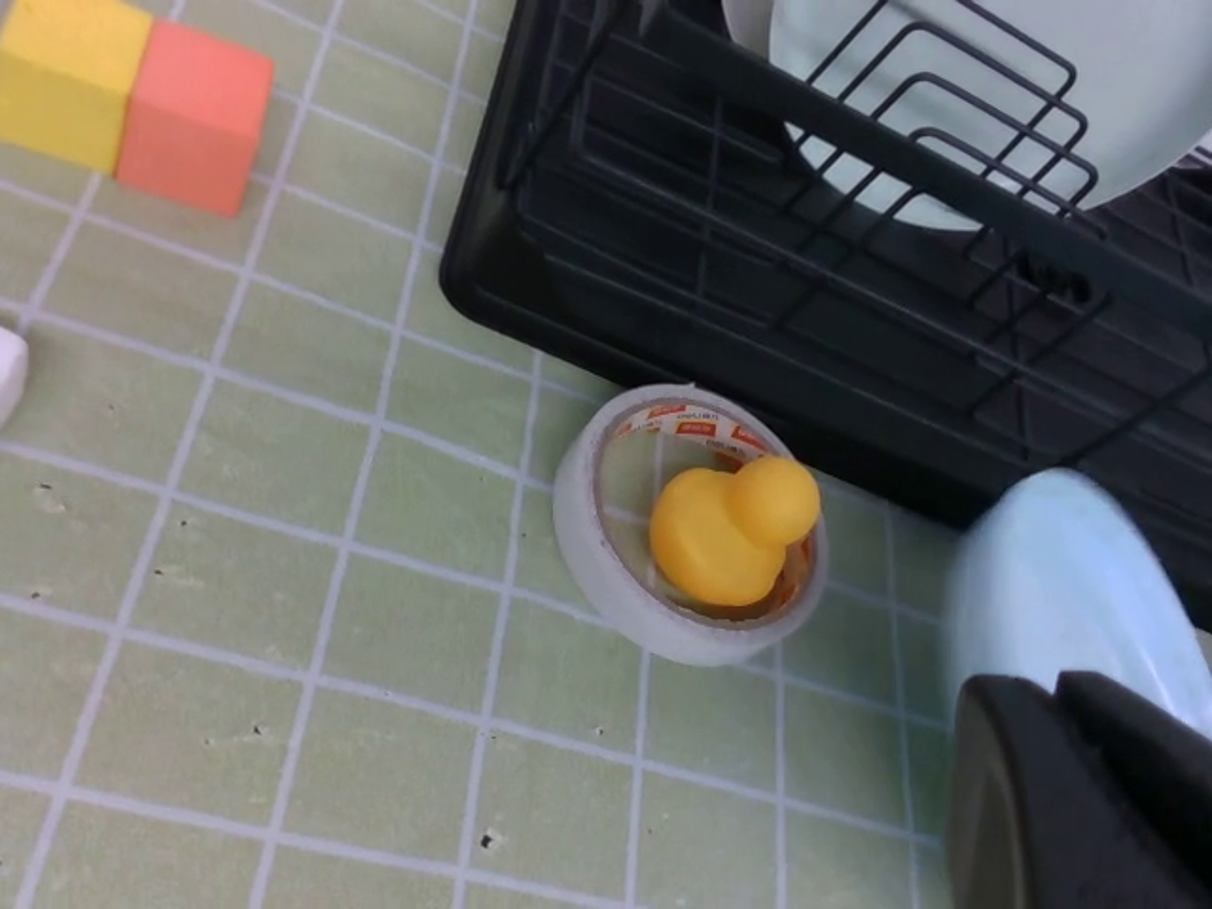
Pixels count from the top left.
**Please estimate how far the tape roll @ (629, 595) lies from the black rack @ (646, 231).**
Roughly 0.143 meters

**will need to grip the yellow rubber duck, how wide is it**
Roughly 0.043 meters

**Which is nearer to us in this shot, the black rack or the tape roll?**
The tape roll

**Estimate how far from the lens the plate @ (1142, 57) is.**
Roughly 0.455 meters

